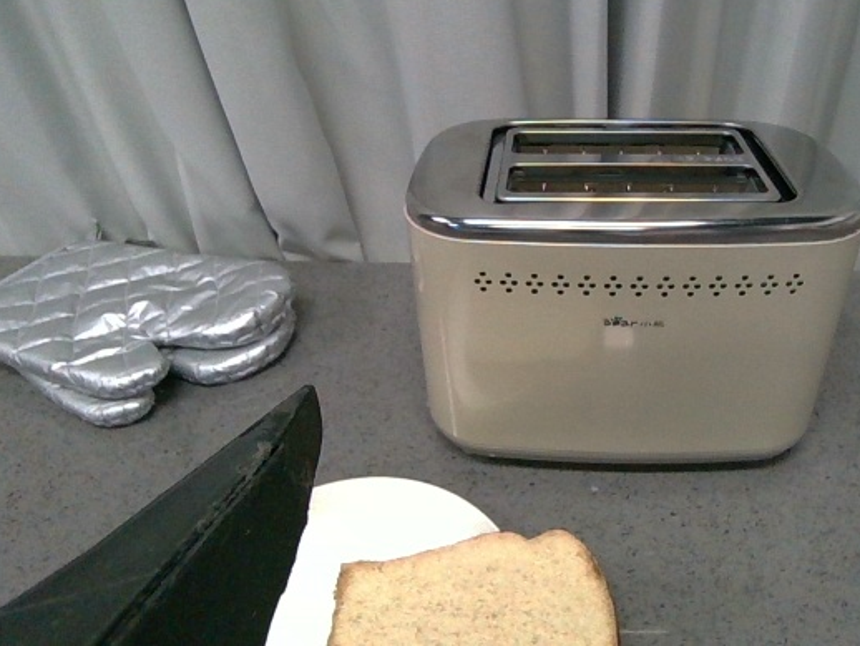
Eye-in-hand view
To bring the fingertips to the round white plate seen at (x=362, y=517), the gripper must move 0.10 meters left, 0.25 meters down and 0.18 meters forward.
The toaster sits 0.23 meters from the gripper's fingertips.
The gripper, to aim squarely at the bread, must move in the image down.
